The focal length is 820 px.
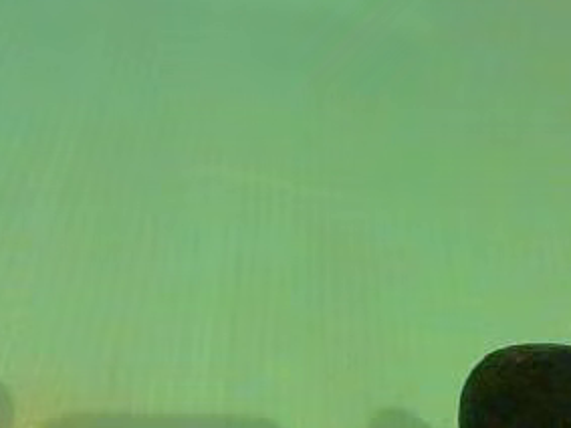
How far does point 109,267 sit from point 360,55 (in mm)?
116

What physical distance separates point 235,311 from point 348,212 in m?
0.04

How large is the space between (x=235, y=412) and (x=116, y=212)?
5.8 cm

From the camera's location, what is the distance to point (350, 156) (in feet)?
0.73

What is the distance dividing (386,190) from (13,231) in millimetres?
95

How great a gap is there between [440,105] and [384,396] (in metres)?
0.11

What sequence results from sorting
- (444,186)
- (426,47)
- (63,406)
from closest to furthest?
(63,406) → (444,186) → (426,47)

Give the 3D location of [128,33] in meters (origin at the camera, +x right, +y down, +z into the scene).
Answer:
(-0.046, -0.052, 0.241)

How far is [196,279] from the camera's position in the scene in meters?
0.18

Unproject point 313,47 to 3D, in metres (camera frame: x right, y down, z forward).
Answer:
(0.007, -0.049, 0.256)

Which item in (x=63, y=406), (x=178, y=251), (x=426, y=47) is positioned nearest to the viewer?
(x=63, y=406)

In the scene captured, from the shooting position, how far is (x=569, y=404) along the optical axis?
86mm

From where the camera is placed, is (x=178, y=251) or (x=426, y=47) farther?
(x=426, y=47)

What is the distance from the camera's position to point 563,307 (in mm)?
201

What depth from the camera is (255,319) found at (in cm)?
17.7

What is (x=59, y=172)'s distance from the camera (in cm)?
19.5

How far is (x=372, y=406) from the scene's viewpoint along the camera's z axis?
0.550 feet

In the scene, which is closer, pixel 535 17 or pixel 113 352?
pixel 113 352

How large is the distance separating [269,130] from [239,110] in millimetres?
11

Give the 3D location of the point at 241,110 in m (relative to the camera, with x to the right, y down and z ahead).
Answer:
(-0.013, -0.028, 0.227)

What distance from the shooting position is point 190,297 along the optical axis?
0.581ft

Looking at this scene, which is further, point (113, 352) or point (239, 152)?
point (239, 152)

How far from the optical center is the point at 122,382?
0.518ft
